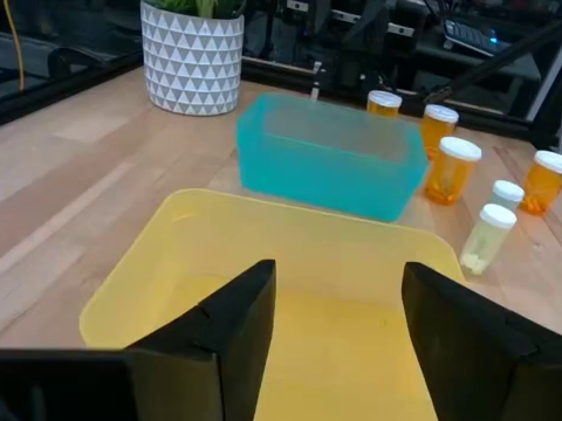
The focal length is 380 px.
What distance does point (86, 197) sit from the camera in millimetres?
350

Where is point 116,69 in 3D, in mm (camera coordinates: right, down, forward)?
(-260, -224, 621)

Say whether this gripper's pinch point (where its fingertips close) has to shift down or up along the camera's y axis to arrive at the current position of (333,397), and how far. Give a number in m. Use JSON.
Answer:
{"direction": "down", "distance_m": 0.089}

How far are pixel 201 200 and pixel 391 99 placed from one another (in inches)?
13.92

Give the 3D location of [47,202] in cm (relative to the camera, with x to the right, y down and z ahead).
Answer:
(-19.9, -0.6, 33.6)

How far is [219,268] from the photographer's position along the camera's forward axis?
0.943 ft

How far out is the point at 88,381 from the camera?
1.40 inches

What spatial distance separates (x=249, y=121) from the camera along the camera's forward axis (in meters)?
0.380

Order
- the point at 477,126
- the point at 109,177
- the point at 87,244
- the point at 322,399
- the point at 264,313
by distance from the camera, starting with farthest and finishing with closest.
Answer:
1. the point at 477,126
2. the point at 109,177
3. the point at 87,244
4. the point at 322,399
5. the point at 264,313

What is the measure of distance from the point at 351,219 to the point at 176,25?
1.174 ft

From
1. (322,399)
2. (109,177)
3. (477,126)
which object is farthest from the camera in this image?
(477,126)

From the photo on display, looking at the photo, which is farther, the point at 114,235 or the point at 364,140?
the point at 364,140

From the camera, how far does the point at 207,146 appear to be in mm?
466

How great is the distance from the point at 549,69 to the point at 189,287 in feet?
2.441

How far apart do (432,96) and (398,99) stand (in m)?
0.192

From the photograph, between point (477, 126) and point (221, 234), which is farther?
point (477, 126)

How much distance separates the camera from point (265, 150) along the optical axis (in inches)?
14.32

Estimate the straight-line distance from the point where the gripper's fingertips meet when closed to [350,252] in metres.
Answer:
0.160

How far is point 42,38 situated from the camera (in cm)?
355.0

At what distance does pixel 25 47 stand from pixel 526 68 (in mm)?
3964

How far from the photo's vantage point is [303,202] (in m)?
0.391

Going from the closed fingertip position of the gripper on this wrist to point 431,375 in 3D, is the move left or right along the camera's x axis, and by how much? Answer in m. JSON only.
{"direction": "right", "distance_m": 0.017}

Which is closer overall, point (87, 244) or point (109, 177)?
point (87, 244)

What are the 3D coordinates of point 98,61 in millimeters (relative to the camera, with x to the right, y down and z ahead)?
(-270, -222, 582)

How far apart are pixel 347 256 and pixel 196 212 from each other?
0.358 feet

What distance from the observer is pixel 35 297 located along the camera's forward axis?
25.3cm

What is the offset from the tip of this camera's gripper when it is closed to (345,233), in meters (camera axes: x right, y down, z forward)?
(0.027, -0.005, 0.150)
